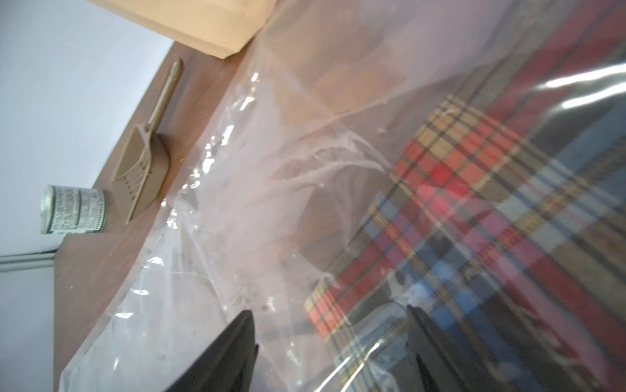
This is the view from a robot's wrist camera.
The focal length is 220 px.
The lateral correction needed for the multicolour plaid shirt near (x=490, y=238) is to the right.
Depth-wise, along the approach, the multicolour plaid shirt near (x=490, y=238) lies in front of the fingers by 16 millimeters.
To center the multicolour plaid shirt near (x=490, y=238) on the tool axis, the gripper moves 75 millimeters to the right and 29 millimeters up.
